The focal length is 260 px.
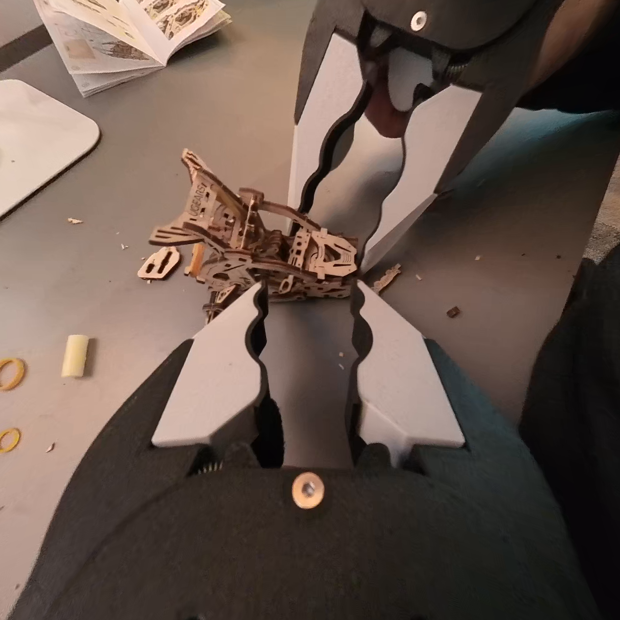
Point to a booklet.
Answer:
(134, 33)

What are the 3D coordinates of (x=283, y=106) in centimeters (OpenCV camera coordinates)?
(-2.6, -19.7, 25.1)

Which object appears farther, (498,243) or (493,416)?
(498,243)

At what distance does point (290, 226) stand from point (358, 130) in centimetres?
14.3

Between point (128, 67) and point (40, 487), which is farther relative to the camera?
point (128, 67)

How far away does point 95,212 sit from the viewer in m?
0.211

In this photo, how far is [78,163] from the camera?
231 mm

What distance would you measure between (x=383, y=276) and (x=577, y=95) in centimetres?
19.5

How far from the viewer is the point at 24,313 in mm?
180

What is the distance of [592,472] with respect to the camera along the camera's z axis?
11.7 centimetres

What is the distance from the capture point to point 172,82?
270mm

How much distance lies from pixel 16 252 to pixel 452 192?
34.1 centimetres

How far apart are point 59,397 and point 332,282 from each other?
181 mm

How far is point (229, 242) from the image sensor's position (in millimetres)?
135

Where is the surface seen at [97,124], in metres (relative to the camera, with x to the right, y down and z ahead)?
(-0.204, -0.178, 0.249)

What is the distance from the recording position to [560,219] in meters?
0.194

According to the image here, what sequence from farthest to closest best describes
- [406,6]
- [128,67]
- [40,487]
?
1. [128,67]
2. [40,487]
3. [406,6]

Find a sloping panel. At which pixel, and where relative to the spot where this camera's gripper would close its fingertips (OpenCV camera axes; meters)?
(200, 198), offset (-0.053, -0.039, -0.025)

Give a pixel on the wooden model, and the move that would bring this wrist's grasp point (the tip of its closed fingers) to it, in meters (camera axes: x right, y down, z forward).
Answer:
(255, 248), offset (-0.031, -0.019, -0.007)

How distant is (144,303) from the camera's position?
18.0 cm
